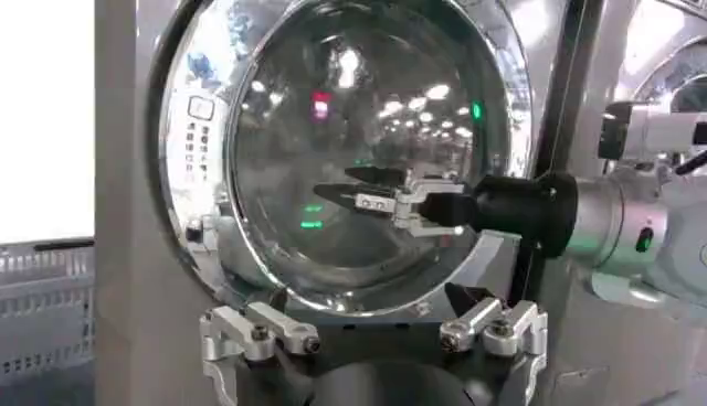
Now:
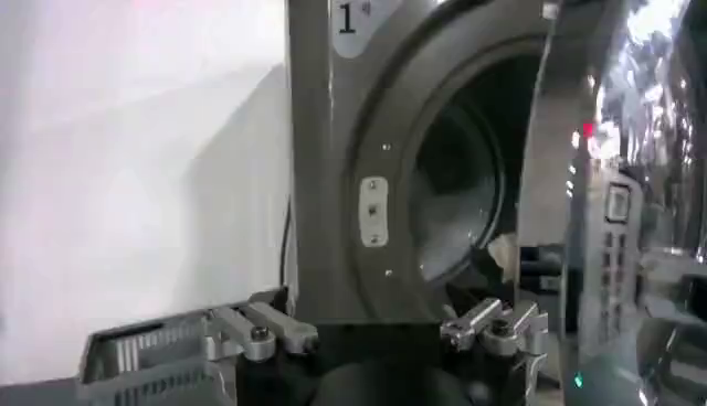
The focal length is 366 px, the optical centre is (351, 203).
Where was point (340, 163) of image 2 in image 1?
[146, 74]
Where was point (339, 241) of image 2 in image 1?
[141, 158]
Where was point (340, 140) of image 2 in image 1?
[147, 48]
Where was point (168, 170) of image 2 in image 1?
out of view
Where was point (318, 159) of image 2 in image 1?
[121, 65]
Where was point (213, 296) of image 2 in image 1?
[51, 226]
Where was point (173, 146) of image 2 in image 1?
out of view
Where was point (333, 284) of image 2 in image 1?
[131, 202]
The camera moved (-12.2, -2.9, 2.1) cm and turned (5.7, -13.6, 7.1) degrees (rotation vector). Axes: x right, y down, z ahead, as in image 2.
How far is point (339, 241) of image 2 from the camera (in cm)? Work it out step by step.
Same point in image 1: (141, 158)
Lens distortion: small
Corrected for the turn = (141, 158) rotated by (-5.7, 13.6, -7.1) degrees = (243, 216)
Parallax in x = 243 - 339 = -96 px
Pixels from centre = 243 - 351 = -108 px
Depth = (focal length * move right - pixels from centre * move ahead) / parallax = (366 * (-12.2) - (-108) * 2.1) / (-96) = (-4465.2 - (-226.8)) / (-96) = -4238.4 / (-96) = 44.1 cm
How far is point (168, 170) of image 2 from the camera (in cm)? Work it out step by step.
Same point in image 1: out of view, so can't triangulate
Estimated depth ≈ 101.4 cm
